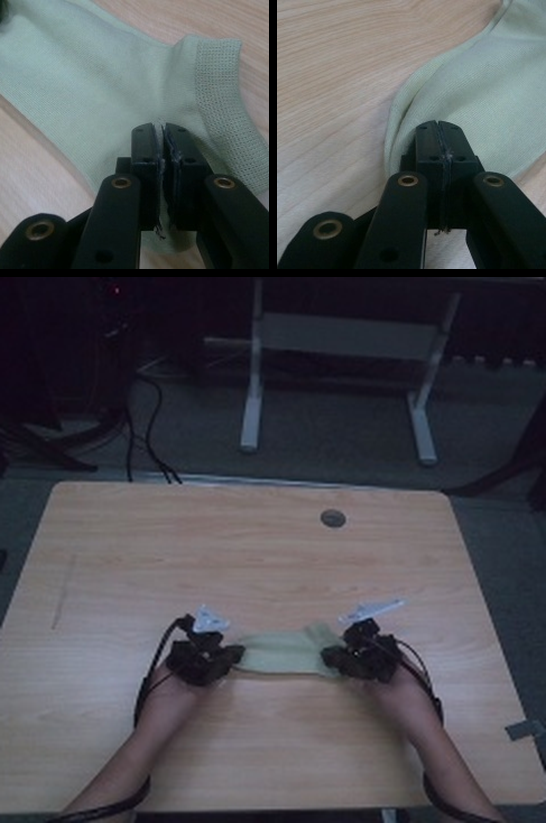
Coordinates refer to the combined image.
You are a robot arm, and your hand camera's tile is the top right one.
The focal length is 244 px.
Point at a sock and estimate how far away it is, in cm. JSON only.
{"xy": [514, 94], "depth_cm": 12.7}
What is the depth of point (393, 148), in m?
0.102
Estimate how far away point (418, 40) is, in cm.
15.2
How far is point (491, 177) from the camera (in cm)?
7.1
